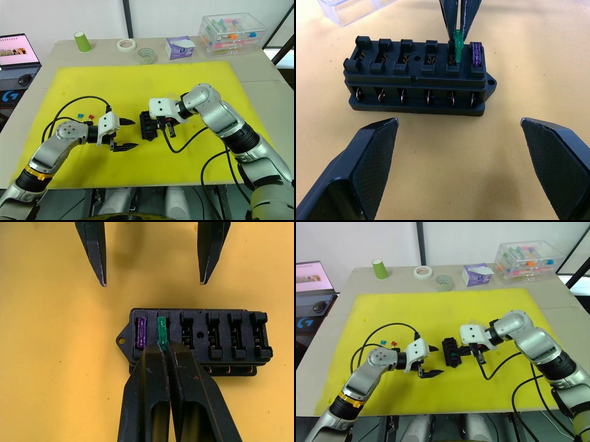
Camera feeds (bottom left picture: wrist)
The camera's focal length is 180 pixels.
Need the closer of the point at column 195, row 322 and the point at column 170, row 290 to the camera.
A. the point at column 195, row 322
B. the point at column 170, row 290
A

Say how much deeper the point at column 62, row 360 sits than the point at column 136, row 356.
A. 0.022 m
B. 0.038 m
A

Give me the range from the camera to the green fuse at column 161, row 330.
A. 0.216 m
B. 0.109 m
B

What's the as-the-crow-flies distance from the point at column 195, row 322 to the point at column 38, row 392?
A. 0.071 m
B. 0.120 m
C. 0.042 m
B

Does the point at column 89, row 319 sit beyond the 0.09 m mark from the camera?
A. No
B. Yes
B

